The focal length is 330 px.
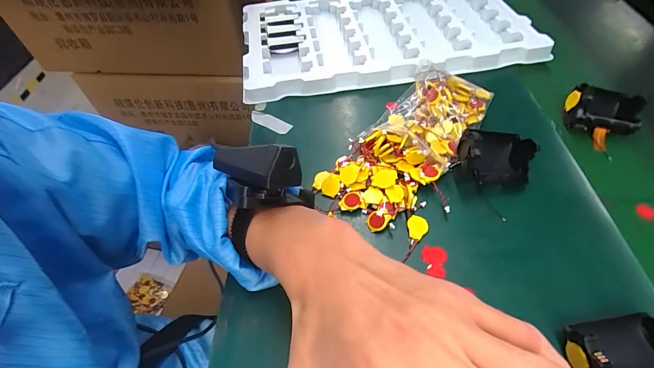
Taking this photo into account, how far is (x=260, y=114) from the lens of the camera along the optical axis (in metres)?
0.430

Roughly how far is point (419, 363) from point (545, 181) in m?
0.293

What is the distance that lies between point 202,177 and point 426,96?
28.0 centimetres

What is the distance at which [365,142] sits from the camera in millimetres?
362

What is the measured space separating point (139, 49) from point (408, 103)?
0.709 metres

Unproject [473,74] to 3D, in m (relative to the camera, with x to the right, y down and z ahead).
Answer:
(0.202, -0.150, 0.454)

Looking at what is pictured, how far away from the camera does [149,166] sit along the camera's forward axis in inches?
11.62

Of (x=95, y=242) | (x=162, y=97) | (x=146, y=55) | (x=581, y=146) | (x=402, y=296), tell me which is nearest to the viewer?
(x=402, y=296)

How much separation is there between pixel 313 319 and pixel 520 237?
23.4 cm

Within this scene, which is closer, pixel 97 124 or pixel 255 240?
pixel 255 240

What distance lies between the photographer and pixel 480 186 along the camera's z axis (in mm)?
335

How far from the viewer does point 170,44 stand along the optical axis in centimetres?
78.0

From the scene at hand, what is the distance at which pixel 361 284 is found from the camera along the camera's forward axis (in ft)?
0.569

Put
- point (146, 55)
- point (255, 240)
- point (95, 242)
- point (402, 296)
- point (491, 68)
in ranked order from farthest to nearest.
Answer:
point (146, 55) > point (491, 68) > point (95, 242) > point (255, 240) > point (402, 296)

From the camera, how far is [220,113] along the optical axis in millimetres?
907

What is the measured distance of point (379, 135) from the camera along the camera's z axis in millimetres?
361

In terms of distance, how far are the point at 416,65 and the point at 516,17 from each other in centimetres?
19.5

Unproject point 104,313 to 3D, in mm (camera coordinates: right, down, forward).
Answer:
(-198, 116, 294)

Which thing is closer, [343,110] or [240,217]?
[240,217]

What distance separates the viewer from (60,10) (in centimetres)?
72.2

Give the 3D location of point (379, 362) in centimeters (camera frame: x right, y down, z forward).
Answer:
(2.2, 7.4, 13.6)

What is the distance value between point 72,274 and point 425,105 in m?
0.388

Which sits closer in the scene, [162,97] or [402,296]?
[402,296]
